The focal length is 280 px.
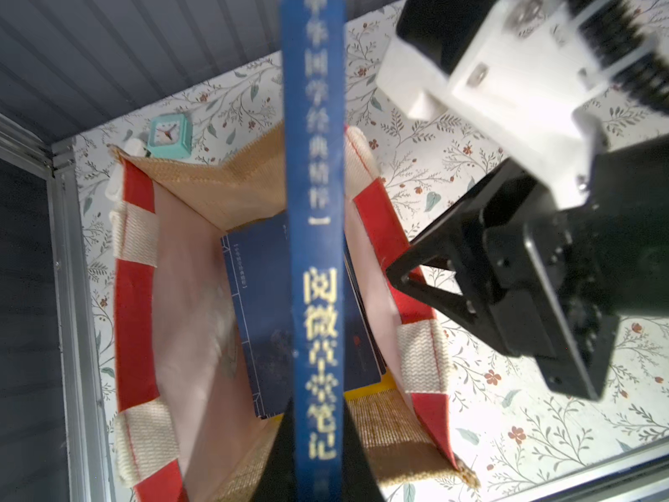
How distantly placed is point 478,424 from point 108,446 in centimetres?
49.7

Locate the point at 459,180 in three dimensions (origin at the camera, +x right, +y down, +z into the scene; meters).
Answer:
(0.186, -0.099, 0.436)

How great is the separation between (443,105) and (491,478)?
41.7cm

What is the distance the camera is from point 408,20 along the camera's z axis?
10.4 cm

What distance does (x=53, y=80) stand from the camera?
1.360ft

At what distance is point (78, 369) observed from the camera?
40.5cm

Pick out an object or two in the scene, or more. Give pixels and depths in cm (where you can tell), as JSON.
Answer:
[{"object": "teal clock", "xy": [169, 134], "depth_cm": 44.8}, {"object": "navy book", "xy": [315, 243]}]

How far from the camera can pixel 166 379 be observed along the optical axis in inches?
7.31

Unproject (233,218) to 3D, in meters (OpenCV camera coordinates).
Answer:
(-0.109, -0.033, 0.295)

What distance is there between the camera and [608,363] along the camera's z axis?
107 millimetres

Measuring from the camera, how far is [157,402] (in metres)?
0.172

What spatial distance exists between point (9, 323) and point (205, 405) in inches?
16.23

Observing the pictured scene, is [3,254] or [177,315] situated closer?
[177,315]

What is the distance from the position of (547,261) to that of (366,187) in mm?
127

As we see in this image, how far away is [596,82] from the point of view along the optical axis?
9.7cm

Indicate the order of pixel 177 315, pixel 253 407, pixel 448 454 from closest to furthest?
1. pixel 448 454
2. pixel 177 315
3. pixel 253 407

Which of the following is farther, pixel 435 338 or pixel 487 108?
pixel 435 338

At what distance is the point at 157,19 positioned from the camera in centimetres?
40.5
